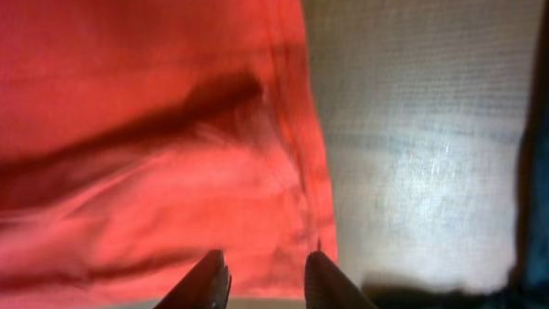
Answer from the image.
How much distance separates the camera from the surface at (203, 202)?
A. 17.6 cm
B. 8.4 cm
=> A
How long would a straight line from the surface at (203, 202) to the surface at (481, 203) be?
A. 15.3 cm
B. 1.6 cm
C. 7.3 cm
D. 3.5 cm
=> A
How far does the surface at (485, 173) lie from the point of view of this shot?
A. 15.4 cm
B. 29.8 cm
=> A
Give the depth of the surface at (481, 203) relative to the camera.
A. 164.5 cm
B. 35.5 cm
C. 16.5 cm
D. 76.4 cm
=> C
